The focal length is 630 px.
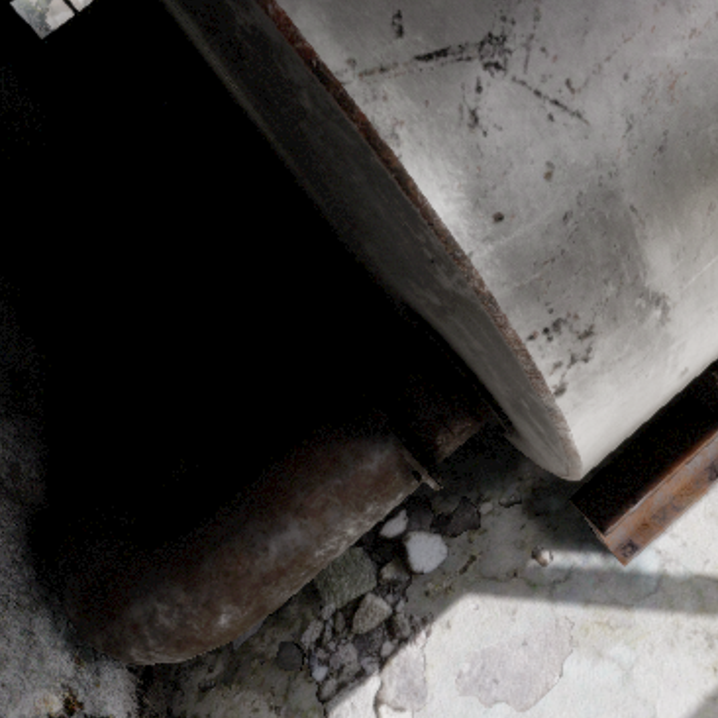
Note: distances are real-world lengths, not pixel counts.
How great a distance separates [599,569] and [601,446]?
50.2 inches

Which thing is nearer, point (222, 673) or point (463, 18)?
point (463, 18)

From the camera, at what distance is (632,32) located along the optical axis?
1443mm

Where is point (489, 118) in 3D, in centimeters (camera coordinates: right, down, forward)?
(31, -57, 143)

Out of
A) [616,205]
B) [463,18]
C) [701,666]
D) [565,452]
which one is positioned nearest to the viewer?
[463,18]

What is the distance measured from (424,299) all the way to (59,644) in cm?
304

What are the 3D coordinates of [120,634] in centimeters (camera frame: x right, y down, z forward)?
(-111, 131, 315)

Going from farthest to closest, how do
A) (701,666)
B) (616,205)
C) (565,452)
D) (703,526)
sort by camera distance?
1. (703,526)
2. (701,666)
3. (565,452)
4. (616,205)

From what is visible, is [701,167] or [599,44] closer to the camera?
[599,44]

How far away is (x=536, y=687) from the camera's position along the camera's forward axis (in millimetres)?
2995

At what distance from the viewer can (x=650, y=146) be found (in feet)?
5.05

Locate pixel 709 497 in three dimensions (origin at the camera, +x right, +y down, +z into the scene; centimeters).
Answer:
(179, 70, 307)

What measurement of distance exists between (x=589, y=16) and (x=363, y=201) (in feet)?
2.87

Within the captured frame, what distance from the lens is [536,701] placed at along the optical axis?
9.71 feet

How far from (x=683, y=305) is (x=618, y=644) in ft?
6.06

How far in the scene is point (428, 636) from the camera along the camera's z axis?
346 centimetres

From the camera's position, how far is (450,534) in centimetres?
378

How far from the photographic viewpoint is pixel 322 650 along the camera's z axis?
378 centimetres

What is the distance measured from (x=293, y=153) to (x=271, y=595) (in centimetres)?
203

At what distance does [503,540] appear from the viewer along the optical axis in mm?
3578

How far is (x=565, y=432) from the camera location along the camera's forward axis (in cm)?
199

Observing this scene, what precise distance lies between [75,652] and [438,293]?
128 inches
